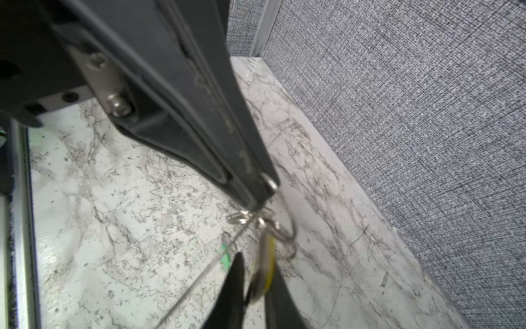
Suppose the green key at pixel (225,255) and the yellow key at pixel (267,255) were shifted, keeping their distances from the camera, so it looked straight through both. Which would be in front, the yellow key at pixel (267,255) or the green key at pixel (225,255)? The yellow key.
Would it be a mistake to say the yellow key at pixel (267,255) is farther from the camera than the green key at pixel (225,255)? Yes.
